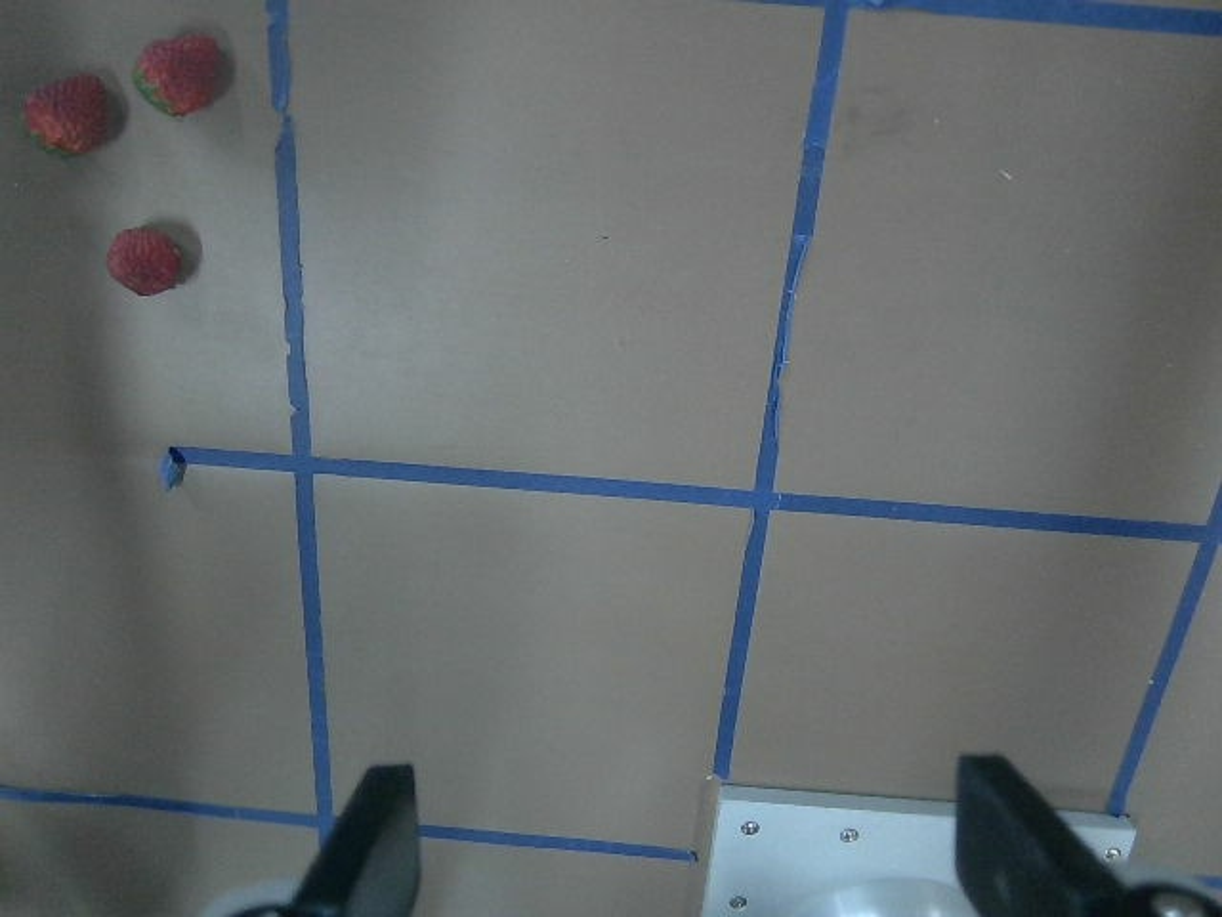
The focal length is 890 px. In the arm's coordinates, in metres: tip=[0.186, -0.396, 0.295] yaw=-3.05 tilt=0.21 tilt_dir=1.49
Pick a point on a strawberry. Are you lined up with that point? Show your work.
Strawberry: pixel (176, 75)
Spot straight below the gripper: (663, 392)
Gap right in the image ≈ -0.205 m
Gap up in the image ≈ 0.149 m
Image right, in the arm's axes = (cos(yaw), sin(yaw)) = (cos(-3.05), sin(-3.05)) = (-0.996, -0.091)
Image up, in the arm's axes = (-sin(yaw), cos(yaw)) = (0.091, -0.996)
Move = gap right · image right + gap up · image up = -0.205 · (-0.996, -0.091) + 0.149 · (0.091, -0.996) = (0.218, -0.130) m
Target = tip + move = (0.186, -0.396) + (0.218, -0.130) = (0.404, -0.526) m
Length of the move = √(0.218² + (-0.130)²) = 0.254 m
Lined up (within 0.02 m)? 0.254 ≥ 0.02, so no
